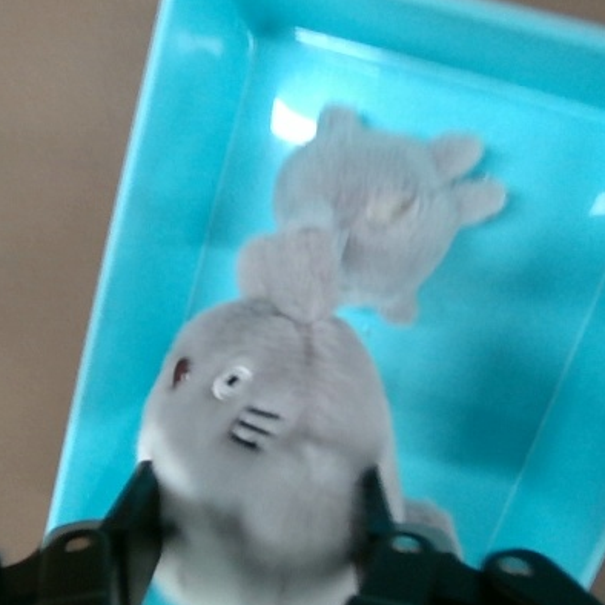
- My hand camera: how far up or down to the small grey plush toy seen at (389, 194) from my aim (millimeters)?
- up 93 millimeters
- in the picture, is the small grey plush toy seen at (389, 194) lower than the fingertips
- no
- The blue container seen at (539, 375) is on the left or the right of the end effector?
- right
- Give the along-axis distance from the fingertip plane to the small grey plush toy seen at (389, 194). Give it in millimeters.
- approx. 82 millimeters
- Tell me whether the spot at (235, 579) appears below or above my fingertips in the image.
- below
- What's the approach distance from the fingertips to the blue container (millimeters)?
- approx. 168 millimeters
